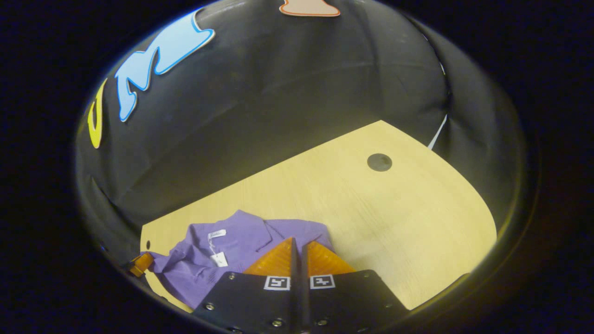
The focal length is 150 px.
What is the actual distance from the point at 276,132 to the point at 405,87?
15.70 inches

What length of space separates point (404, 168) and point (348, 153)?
0.13 m

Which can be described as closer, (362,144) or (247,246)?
(247,246)

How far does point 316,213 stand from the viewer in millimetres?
248

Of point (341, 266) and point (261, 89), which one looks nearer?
point (341, 266)

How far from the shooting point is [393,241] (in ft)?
0.54

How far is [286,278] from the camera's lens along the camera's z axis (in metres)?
0.07

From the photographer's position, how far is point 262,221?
0.25m

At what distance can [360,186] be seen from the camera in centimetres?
25.9

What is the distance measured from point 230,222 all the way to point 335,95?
398 mm

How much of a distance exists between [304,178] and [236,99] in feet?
0.80

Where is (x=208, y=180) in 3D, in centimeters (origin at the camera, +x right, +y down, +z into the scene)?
(-25.3, 3.1, 37.2)

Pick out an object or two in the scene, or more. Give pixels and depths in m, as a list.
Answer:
- garment [232,250]: 0.226 m
- tabletop [394,218]: 0.191 m

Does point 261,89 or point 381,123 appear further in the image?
point 381,123

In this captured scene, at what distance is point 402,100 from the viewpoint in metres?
0.31

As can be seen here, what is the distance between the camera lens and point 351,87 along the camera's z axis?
0.971ft

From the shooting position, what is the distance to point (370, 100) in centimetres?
33.2

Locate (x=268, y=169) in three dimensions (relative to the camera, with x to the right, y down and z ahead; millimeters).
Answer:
(-73, -3, 375)
